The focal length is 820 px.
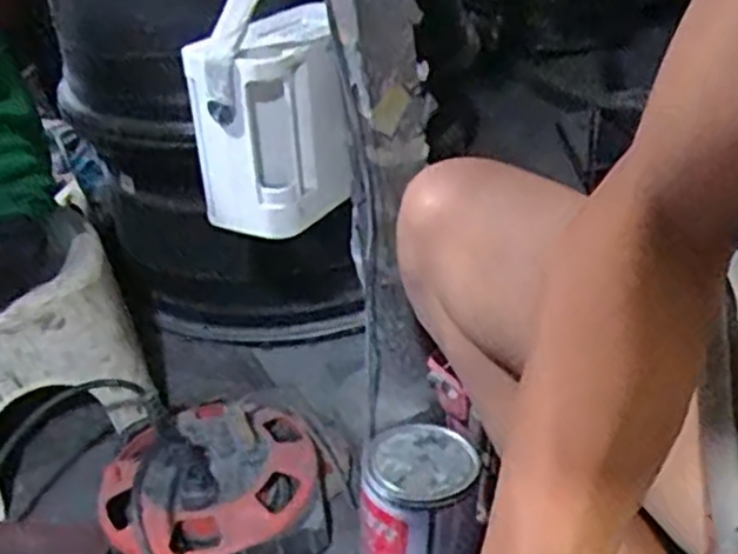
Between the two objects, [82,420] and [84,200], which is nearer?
[82,420]

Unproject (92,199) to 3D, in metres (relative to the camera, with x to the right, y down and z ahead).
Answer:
(-0.394, -0.110, 1.190)

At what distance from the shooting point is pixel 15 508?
33.92 inches

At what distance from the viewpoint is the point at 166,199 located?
990mm

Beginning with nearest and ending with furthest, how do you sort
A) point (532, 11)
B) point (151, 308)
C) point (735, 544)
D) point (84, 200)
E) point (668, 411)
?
1. point (668, 411)
2. point (735, 544)
3. point (151, 308)
4. point (84, 200)
5. point (532, 11)

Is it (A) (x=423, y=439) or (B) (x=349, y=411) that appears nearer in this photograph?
(A) (x=423, y=439)

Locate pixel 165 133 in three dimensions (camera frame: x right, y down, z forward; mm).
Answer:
(-221, -156, 907)

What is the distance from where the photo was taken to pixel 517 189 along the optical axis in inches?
20.78

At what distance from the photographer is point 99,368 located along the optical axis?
2.778ft

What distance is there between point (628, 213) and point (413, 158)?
15.68 inches

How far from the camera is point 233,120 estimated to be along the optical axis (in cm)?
67.9

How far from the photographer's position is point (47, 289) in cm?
80.0

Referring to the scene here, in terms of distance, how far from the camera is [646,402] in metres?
0.350

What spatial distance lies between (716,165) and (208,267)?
0.799 m

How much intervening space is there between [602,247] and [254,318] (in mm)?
751

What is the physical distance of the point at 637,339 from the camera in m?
0.350

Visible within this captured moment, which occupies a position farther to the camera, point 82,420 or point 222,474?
point 82,420

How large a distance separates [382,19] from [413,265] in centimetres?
23.6

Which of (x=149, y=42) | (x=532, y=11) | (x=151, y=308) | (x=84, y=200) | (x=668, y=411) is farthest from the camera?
(x=532, y=11)

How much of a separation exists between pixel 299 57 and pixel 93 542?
1.566 ft

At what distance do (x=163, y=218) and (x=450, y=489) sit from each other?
504mm

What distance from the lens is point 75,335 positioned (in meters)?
0.824

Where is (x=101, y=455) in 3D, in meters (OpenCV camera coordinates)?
(-0.296, 0.198, 0.924)
